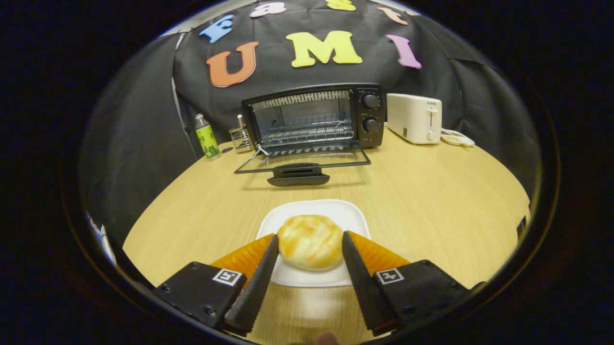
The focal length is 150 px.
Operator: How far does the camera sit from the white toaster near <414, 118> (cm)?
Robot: 32.6
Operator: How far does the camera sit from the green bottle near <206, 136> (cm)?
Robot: 44.5
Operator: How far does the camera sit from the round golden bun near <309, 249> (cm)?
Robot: 11.6
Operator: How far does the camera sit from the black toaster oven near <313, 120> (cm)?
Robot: 55.3
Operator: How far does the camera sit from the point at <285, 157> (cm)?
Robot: 39.7
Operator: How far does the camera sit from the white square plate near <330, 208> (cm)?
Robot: 21.4
